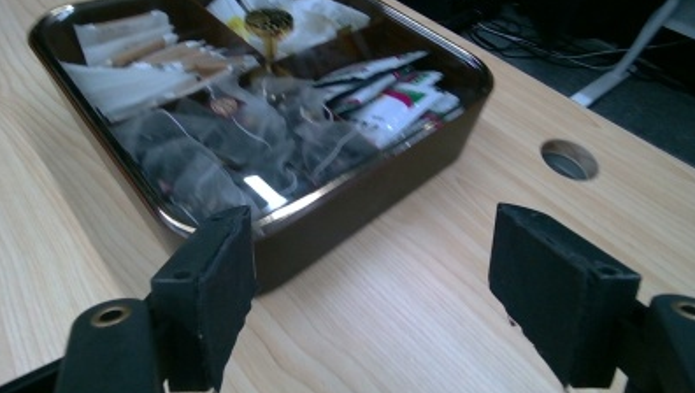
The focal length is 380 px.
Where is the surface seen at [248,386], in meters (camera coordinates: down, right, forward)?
(0.097, -0.051, 0.191)

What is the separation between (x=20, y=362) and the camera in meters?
0.185

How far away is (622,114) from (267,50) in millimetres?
1734

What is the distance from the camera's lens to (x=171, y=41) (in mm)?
305

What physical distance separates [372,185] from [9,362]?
8.16 inches

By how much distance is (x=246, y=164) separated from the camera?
0.699 ft

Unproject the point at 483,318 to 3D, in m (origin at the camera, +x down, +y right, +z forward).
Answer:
(0.074, 0.082, 0.230)

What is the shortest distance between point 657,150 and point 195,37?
0.434 metres

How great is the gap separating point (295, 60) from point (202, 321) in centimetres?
25.6

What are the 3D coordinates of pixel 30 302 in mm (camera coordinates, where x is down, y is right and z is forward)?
(58, -174, 204)

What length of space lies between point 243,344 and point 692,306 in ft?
0.626

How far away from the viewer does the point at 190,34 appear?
0.344 meters

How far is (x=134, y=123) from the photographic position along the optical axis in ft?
0.720

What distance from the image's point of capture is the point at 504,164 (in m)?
0.317

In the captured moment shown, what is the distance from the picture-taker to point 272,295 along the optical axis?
222mm

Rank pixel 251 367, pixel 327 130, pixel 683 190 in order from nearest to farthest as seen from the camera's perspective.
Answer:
pixel 251 367 < pixel 327 130 < pixel 683 190

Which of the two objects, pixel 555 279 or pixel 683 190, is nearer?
pixel 555 279

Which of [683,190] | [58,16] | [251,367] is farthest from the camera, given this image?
[683,190]

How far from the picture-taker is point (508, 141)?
33.6 centimetres

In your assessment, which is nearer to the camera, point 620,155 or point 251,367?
point 251,367

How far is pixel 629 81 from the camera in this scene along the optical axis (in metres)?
1.704

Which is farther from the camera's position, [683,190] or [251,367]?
[683,190]

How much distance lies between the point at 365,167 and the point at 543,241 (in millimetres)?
138
